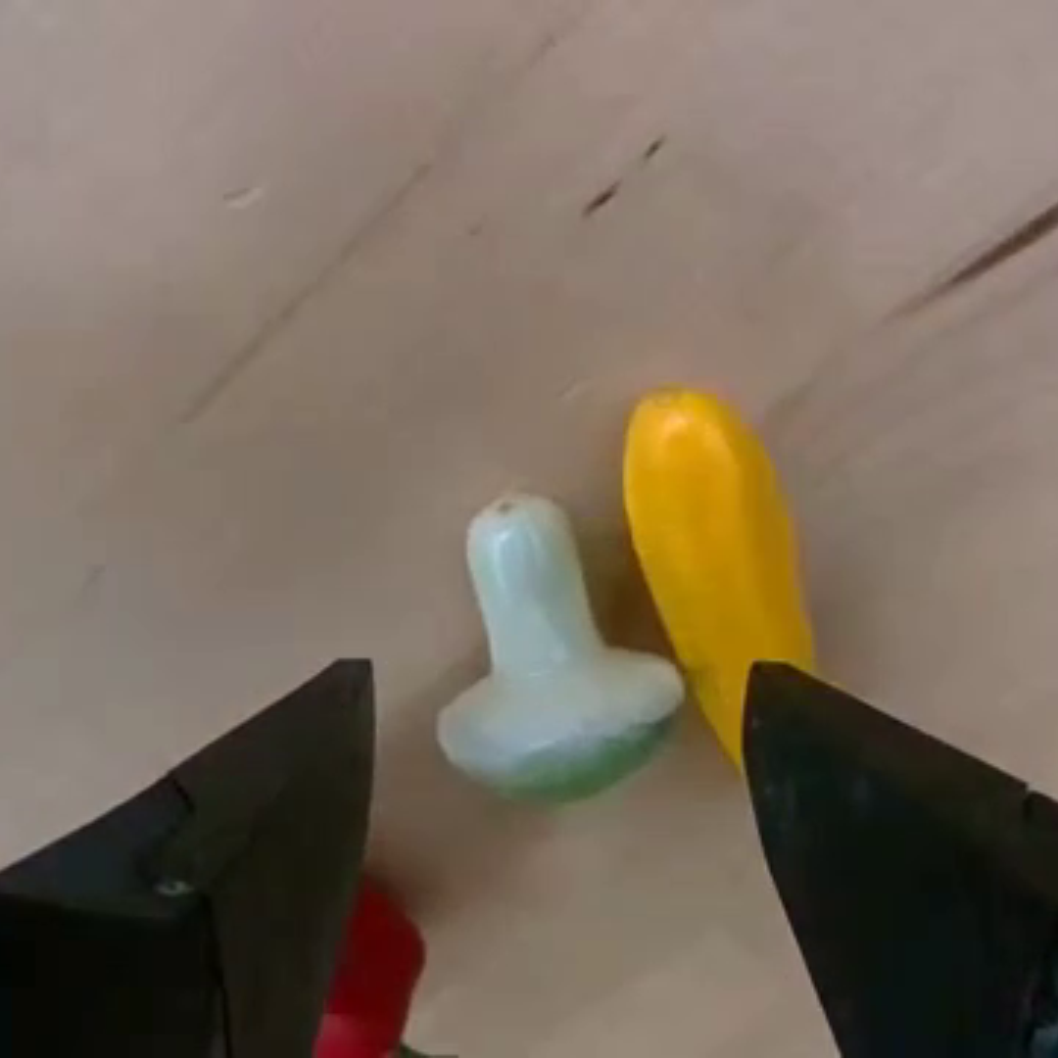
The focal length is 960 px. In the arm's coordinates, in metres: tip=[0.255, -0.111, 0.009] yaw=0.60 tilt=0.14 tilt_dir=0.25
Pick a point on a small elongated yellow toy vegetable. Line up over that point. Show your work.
Small elongated yellow toy vegetable: at (712, 530)
Where the gripper would land: (531, 703)
Offset right in the image ≈ 0.022 m
Offset up in the image ≈ 0.019 m
Image right, in the arm's axes = (cos(yaw), sin(yaw)) = (cos(0.60), sin(0.60)) = (0.825, 0.565)
Image up, in the arm's axes = (-sin(yaw), cos(yaw)) = (-0.565, 0.825)
Move = offset right × image right + offset up × image up = 0.022 × (0.825, 0.565) + 0.019 × (-0.565, 0.825) = (0.007, 0.028) m
Target = tip + move = (0.255, -0.111) + (0.007, 0.028) = (0.262, -0.083) m
Length of the move = √(0.007² + 0.028²) = 0.029 m
Lined up to begin with (within 0.02 m)? 0.029 ≥ 0.02, so no
